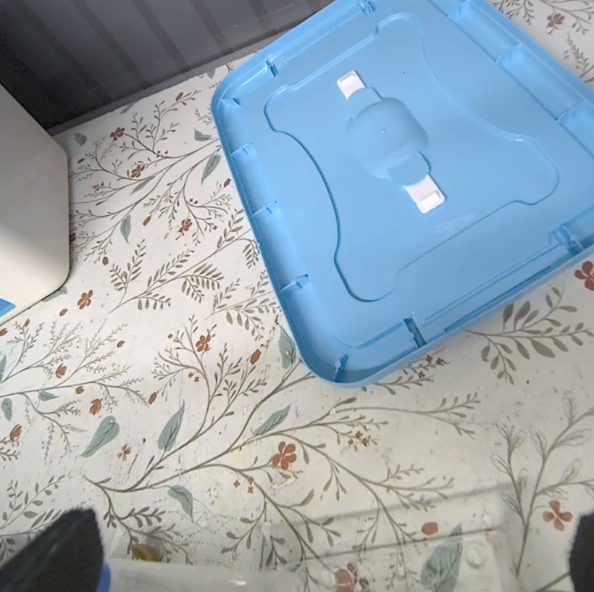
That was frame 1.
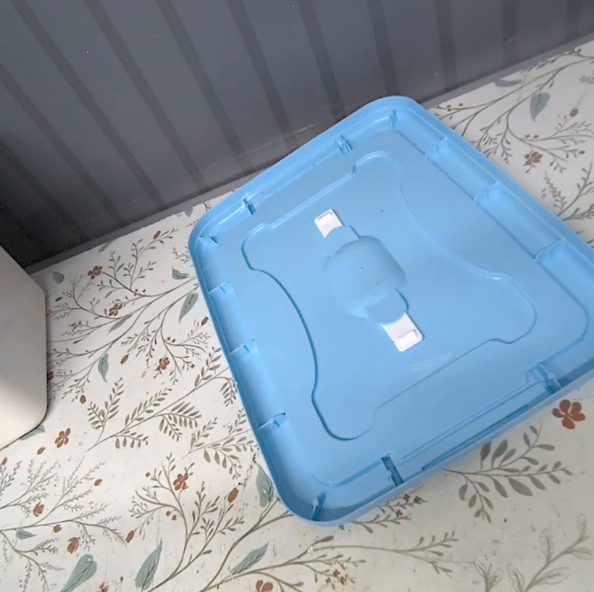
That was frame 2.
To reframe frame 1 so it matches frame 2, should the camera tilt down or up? up
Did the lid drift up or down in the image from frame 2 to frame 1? up
